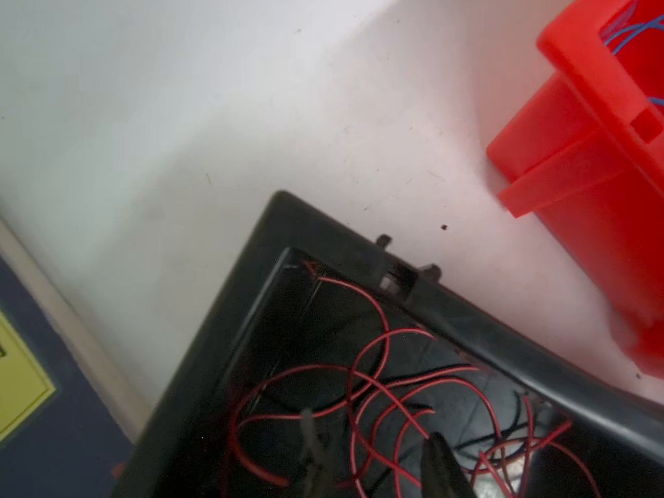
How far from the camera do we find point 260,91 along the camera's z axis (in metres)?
0.17

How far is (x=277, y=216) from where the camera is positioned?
0.08m

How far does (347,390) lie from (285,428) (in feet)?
0.10

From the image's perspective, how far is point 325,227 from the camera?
0.08 metres

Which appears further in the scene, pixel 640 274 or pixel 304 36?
pixel 304 36

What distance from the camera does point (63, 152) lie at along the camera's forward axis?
17.1cm

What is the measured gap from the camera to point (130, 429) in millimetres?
143

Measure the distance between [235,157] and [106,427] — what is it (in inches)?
4.55

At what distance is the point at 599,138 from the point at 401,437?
0.417ft

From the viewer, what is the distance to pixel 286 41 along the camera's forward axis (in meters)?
0.17

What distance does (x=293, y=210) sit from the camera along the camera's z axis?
0.08 meters

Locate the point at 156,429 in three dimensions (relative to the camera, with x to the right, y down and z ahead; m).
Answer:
(-0.037, 0.037, 0.078)

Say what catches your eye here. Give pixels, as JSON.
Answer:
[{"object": "thin black strand", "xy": [493, 436]}]

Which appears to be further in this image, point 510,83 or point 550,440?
point 510,83

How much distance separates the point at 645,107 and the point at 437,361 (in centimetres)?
11.0

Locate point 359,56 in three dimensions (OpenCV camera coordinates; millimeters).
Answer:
(14, -87, 164)

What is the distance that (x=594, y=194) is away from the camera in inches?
4.11
